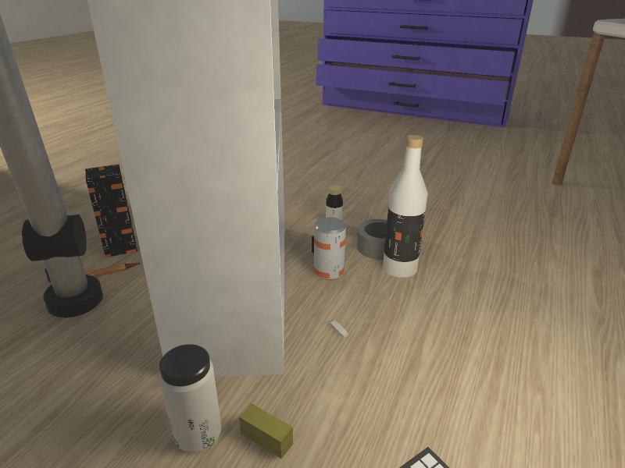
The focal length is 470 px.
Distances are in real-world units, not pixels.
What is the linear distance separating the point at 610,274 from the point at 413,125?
3.619 feet

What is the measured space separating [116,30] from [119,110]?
8.8 centimetres

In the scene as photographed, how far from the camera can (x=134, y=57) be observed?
1.729 feet

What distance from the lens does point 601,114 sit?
2.12 meters

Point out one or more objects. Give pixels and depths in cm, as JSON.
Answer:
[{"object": "box", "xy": [111, 210], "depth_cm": 104.2}, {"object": "block", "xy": [266, 430], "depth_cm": 64.8}, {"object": "plug", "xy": [338, 328], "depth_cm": 87.0}, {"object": "marker", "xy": [110, 269], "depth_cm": 102.6}]

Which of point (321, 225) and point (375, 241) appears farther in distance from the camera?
point (375, 241)

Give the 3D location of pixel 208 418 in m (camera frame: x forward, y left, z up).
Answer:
(0.638, 0.139, -0.249)

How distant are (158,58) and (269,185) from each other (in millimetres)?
196

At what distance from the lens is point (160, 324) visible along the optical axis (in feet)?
2.36

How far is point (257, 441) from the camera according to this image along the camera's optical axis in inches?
26.33

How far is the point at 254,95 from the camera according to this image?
55.4 cm

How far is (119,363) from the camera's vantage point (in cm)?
80.4

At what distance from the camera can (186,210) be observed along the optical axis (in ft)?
2.05

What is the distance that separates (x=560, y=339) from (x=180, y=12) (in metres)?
0.81

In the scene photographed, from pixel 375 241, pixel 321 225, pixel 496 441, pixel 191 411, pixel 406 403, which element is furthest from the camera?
pixel 375 241

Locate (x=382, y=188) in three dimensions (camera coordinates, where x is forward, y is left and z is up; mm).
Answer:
(1424, -210, 137)

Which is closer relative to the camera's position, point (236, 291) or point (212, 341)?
point (236, 291)

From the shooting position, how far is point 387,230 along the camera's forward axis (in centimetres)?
100.4
